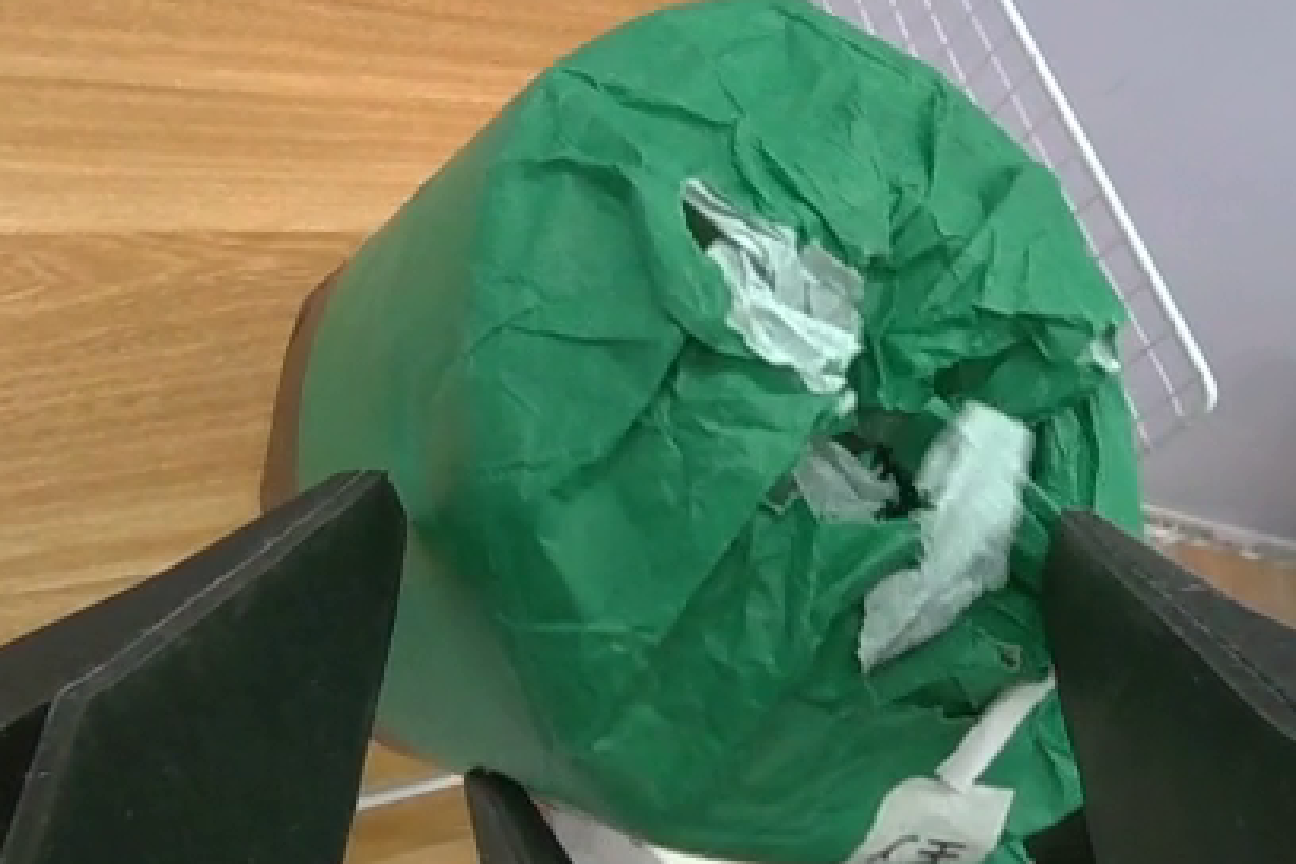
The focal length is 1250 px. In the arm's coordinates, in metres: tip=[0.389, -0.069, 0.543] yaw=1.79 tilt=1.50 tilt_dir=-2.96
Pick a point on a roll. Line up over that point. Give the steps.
Roll: at (729, 436)
Spot straight below the gripper: (711, 543)
Gap right in the picture ≈ -0.008 m
Gap up in the picture ≈ 0.001 m
Picture right, in the arm's axes = (cos(yaw), sin(yaw)) = (cos(1.79), sin(1.79)) = (-0.217, 0.976)
Picture up, in the arm's axes = (-sin(yaw), cos(yaw)) = (-0.976, -0.217)
Move = gap right × picture right + gap up × picture up = -0.008 × (-0.217, 0.976) + 0.001 × (-0.976, -0.217) = (0.001, -0.008) m
Target = tip + move = (0.389, -0.069) + (0.001, -0.008) = (0.390, -0.077) m
Length of the move = √(0.001² + (-0.008)²) = 0.008 m
Lined up already (within 0.02 m)? 0.008 < 0.02, so yes
